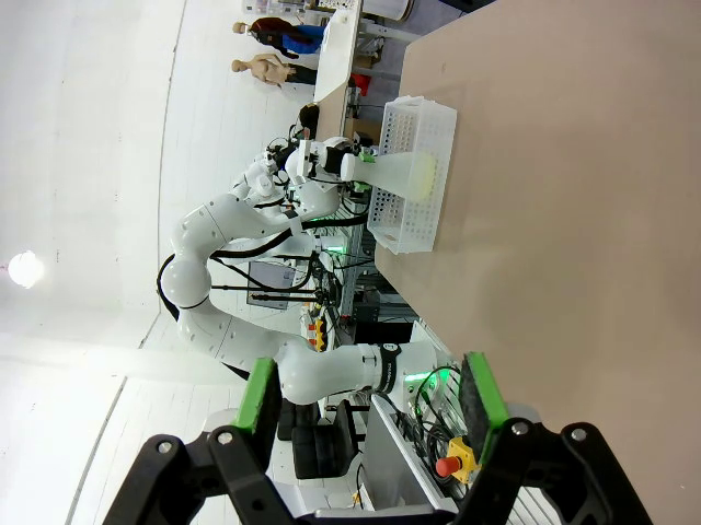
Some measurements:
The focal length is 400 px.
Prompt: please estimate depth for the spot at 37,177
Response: 320.1 centimetres

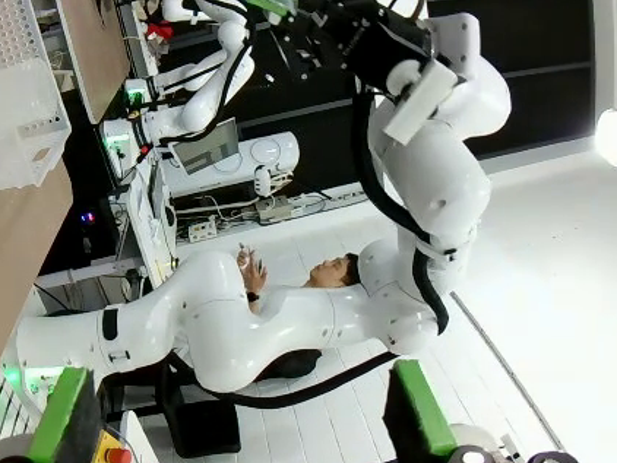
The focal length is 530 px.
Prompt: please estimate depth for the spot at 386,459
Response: 266.1 centimetres

